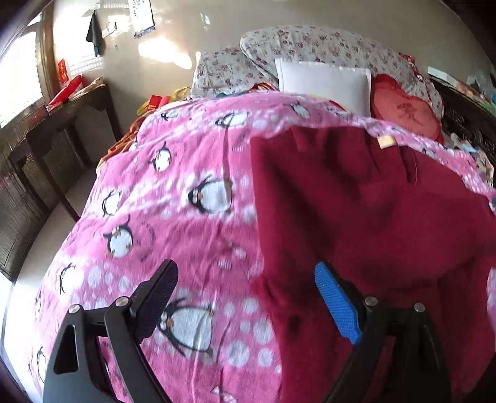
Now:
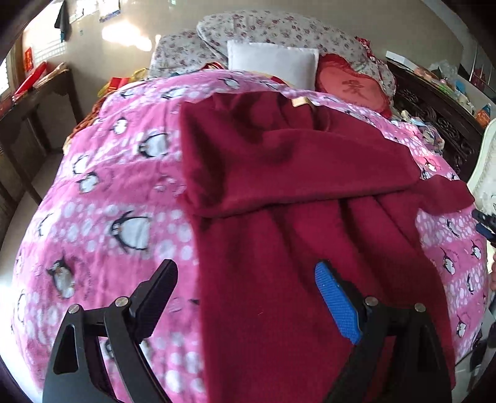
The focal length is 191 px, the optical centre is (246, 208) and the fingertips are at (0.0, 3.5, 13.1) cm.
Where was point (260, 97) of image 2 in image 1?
[345, 135]
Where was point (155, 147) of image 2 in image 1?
[213, 198]
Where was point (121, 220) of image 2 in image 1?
[171, 309]
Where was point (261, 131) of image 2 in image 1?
[357, 186]
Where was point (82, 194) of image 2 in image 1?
[111, 259]
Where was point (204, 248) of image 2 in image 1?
[291, 355]
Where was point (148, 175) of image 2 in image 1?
[205, 244]
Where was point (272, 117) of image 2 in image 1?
[364, 163]
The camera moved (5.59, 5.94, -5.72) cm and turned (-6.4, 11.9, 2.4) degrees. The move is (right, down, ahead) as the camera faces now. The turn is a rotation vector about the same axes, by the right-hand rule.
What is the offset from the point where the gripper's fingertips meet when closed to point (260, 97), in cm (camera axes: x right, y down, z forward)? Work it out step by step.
In image 1: (345, 135)
Lens distortion: too large to triangulate
Depth by eye: about 27.5 cm
Right of the camera: about 2.3 cm
Down from the camera: about -18.3 cm
Offset = (right, down, depth) - fingertips = (2.3, -18.3, 27.5) - (0.0, 3.5, 13.1) = (2.3, -21.8, 14.4) cm
Would the fingertips close on that exact spot? no
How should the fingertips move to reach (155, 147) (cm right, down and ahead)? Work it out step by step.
In image 1: (213, 198)
Lens distortion: too large to triangulate
Depth by eye: about 24.7 cm
Right of the camera: about -13.4 cm
Down from the camera: about -9.0 cm
Offset = (right, down, depth) - fingertips = (-13.4, -9.0, 24.7) - (0.0, 3.5, 13.1) = (-13.4, -12.5, 11.6) cm
Would the fingertips close on that exact spot? no
